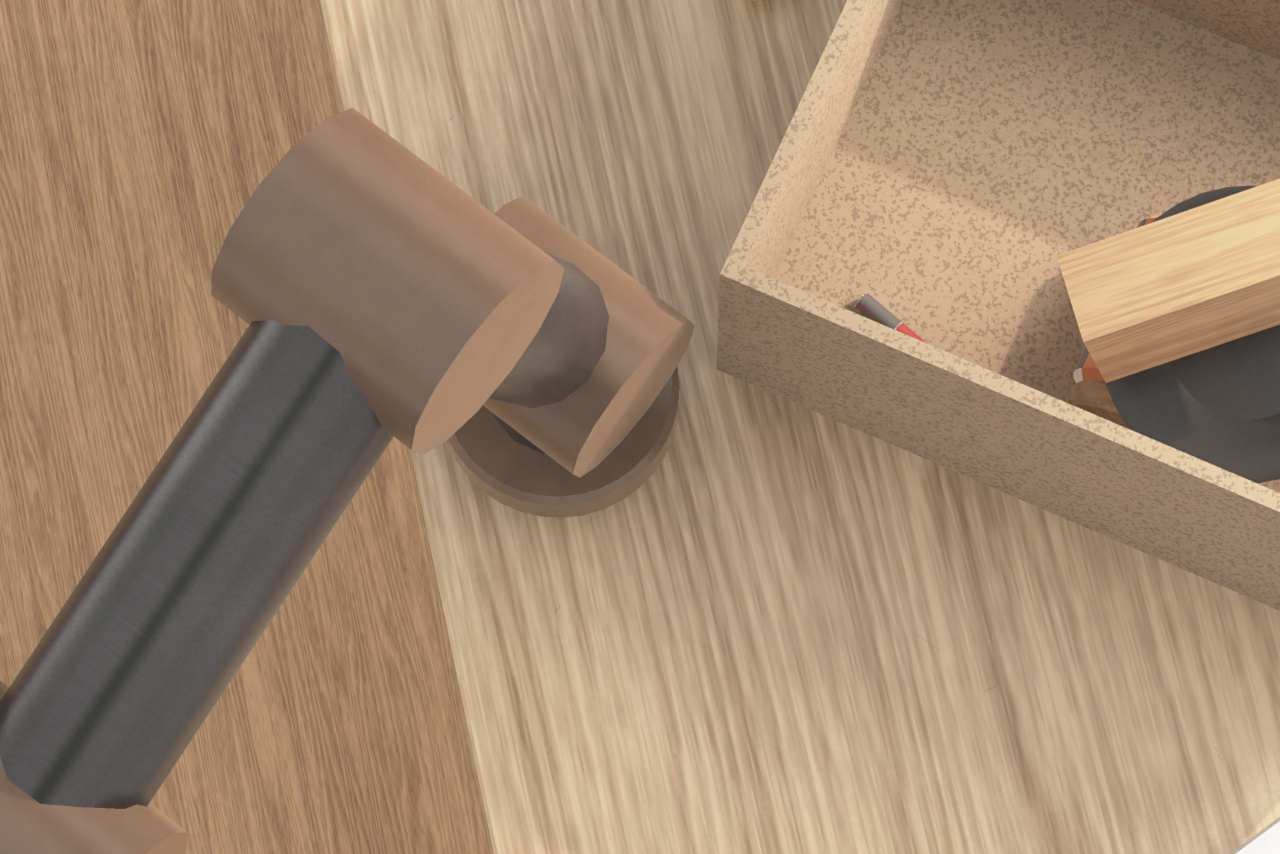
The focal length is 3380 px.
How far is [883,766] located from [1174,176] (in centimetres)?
36.8

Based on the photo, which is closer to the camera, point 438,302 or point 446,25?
point 438,302

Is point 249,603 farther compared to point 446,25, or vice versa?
point 446,25

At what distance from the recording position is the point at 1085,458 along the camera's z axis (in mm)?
1705

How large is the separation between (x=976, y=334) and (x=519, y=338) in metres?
0.493

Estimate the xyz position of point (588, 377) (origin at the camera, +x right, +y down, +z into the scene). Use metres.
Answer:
(-0.025, -0.024, 1.664)

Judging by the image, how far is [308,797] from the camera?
2482 millimetres

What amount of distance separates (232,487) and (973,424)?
1.632 ft

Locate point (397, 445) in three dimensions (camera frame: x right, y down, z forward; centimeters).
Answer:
(-18.3, 1.4, 255.1)

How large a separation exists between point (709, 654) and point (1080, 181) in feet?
1.102

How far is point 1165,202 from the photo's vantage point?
186.6 centimetres

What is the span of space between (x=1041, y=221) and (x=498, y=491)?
33.7cm

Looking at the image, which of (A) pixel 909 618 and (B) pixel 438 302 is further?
(A) pixel 909 618

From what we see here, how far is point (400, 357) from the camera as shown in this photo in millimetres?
1349

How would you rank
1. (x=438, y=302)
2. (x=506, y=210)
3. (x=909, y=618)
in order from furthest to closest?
(x=909, y=618)
(x=506, y=210)
(x=438, y=302)

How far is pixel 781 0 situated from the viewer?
1903 millimetres

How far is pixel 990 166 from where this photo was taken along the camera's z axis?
187.3cm

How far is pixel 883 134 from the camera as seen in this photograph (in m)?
1.878

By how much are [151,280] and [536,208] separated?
93.1 cm

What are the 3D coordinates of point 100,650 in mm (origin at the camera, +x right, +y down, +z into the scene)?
(-219, 91, 1374)

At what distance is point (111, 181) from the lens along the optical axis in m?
2.609

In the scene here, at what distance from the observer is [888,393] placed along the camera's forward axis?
174.8cm

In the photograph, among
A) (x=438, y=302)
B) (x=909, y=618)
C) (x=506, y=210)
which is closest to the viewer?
(x=438, y=302)
